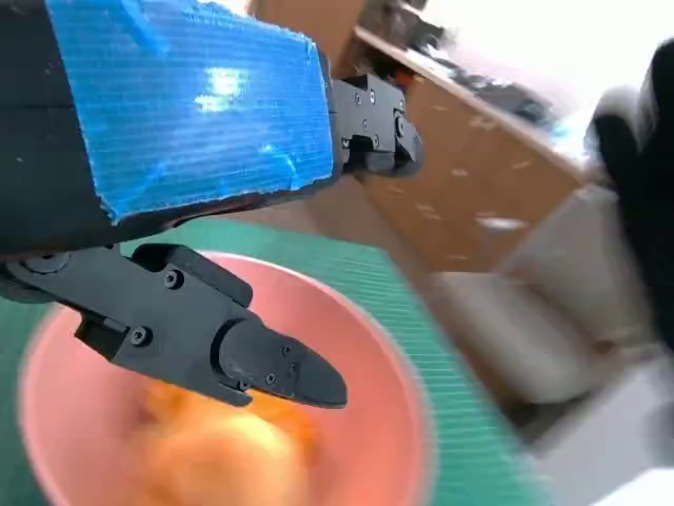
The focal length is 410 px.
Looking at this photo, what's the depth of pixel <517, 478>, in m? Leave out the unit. 0.349
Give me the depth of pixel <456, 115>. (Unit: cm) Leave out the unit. 207.3
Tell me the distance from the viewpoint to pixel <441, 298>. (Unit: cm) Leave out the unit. 130.3
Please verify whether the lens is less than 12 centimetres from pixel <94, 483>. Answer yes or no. No
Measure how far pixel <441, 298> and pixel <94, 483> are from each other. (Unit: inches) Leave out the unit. 48.1
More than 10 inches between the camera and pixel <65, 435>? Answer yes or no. No
